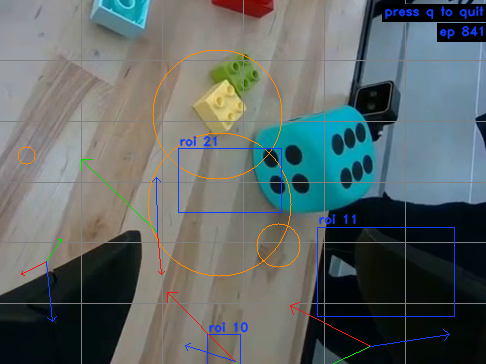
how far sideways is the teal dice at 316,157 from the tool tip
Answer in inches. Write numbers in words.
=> Right: three inches.
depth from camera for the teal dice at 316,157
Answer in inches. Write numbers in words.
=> Ten inches.
